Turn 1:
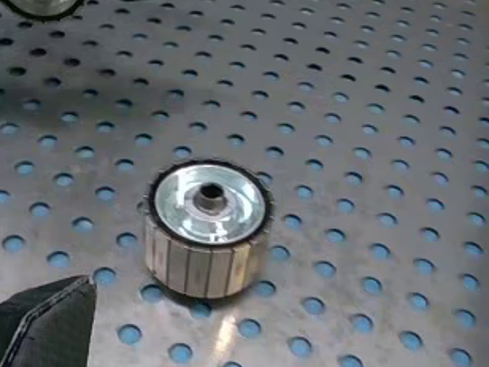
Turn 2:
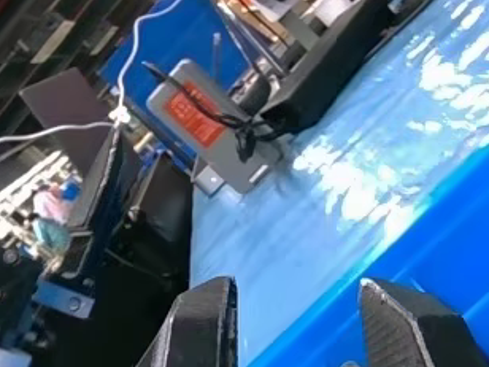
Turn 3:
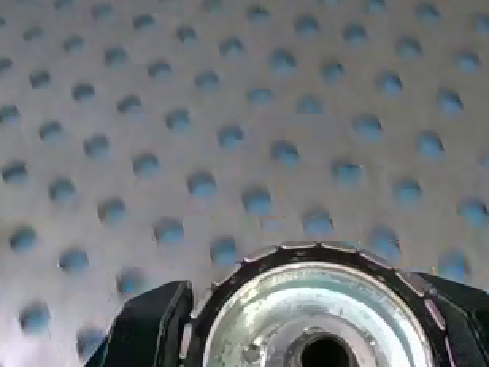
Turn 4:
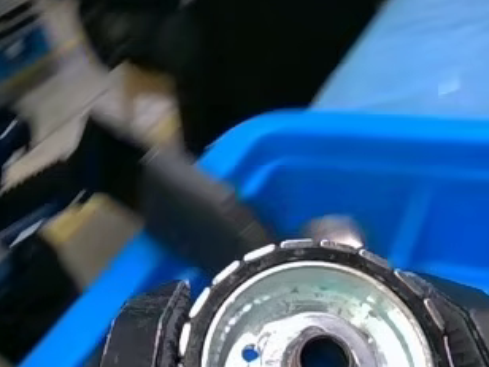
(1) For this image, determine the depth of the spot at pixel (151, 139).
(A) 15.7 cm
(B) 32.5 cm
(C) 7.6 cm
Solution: (A) 15.7 cm
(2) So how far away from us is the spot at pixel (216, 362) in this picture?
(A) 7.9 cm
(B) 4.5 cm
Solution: (A) 7.9 cm
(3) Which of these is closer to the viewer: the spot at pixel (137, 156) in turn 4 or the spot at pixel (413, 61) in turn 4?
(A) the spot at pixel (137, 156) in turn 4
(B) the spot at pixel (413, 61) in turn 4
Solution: (A) the spot at pixel (137, 156) in turn 4
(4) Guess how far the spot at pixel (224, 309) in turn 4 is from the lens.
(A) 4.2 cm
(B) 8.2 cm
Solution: (B) 8.2 cm
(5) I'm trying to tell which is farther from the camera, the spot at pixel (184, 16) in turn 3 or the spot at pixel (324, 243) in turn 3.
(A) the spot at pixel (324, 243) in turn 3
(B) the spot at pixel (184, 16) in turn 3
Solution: (B) the spot at pixel (184, 16) in turn 3
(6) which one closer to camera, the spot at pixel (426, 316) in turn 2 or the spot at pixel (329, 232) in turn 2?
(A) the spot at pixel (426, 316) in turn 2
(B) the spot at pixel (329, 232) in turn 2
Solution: (A) the spot at pixel (426, 316) in turn 2
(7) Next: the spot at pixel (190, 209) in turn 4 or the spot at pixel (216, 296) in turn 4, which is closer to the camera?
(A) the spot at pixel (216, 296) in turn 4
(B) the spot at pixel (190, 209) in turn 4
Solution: (A) the spot at pixel (216, 296) in turn 4
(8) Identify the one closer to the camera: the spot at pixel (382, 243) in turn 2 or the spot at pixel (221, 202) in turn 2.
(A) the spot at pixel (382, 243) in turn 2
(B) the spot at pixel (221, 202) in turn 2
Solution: (A) the spot at pixel (382, 243) in turn 2
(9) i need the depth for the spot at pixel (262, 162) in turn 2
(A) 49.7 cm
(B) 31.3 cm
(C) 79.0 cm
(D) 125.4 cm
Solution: (C) 79.0 cm
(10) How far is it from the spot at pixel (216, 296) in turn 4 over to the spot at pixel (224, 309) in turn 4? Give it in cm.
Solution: 0.2 cm
